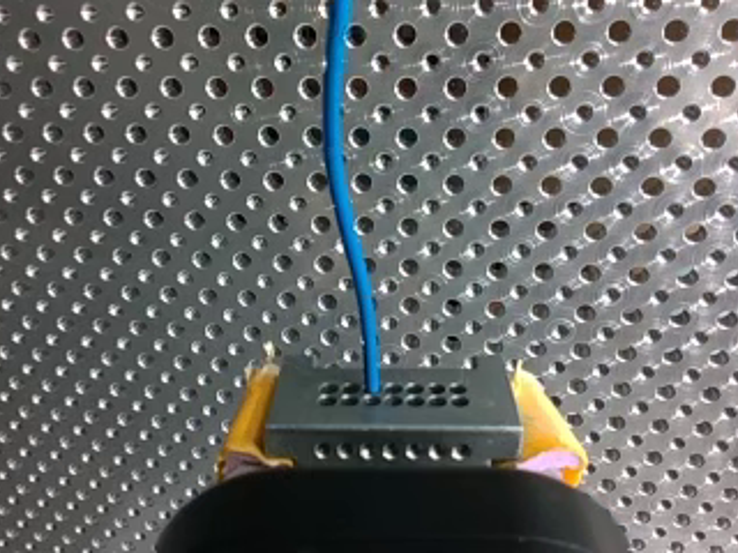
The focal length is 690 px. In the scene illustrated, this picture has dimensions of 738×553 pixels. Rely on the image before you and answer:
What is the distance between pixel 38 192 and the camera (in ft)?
1.09

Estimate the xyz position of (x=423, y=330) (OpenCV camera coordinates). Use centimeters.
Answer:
(2.6, 2.6, 33.1)

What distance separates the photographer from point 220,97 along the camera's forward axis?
29.8 cm

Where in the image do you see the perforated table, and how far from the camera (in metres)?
(65, 231), 0.340 metres

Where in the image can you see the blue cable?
[340, 173]

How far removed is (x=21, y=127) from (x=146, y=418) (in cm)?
16.3

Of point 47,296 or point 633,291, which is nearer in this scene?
point 633,291

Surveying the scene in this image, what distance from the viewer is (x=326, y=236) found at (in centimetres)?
31.8

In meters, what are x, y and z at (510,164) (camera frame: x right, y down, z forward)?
(0.059, -0.047, 0.289)

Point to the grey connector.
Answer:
(393, 404)

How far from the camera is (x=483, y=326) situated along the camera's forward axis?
0.33 m

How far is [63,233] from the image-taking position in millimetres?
346

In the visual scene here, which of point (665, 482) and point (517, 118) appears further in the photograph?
point (665, 482)

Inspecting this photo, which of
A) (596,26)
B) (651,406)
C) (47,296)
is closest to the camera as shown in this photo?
(596,26)

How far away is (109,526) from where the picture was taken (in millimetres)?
431

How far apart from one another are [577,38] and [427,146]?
0.07 m

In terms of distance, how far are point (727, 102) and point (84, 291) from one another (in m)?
0.30

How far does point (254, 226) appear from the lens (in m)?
0.32

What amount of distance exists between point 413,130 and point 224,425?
0.20m

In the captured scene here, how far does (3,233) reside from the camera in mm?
347
